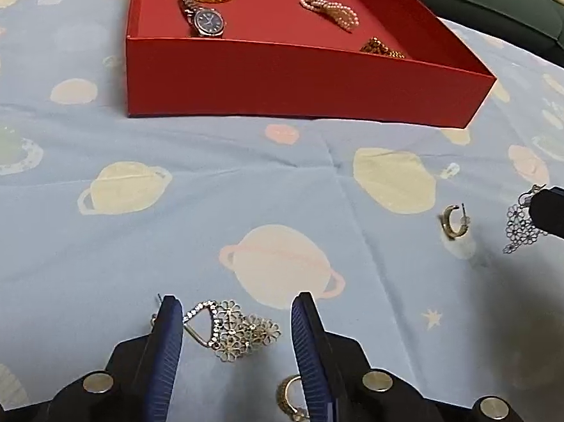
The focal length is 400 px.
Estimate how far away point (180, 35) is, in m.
0.269
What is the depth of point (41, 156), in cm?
18.2
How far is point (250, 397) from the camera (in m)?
0.131
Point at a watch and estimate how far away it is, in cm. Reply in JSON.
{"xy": [208, 21], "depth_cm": 26.5}
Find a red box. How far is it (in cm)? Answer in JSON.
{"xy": [300, 94], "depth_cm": 21.4}
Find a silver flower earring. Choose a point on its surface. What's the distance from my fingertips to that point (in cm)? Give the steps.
Where the fingertips would meet: at (237, 313), depth ≈ 13.1 cm
Silver flower earring: at (236, 331), depth ≈ 14.6 cm
Forward = object depth - fingertip depth = 14.6 - 13.1 = 1.5 cm
Right of the fingertips ≈ 0.0 cm
Down from the fingertips ≈ 1.1 cm
Total distance = √(forward² + right² + down²) = √(1.5² + 0.0² + 1.1²) = 1.9 cm
